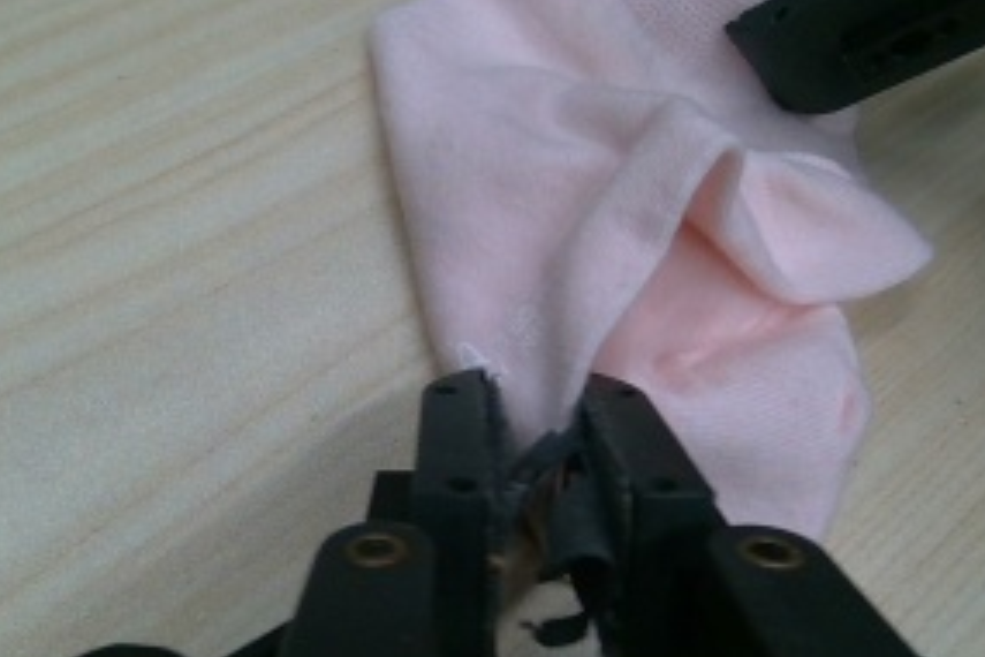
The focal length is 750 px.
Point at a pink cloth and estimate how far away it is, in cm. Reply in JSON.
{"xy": [648, 219], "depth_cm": 9.8}
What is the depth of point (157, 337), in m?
0.112
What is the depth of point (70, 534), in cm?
10.1
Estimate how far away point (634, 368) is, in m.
0.097
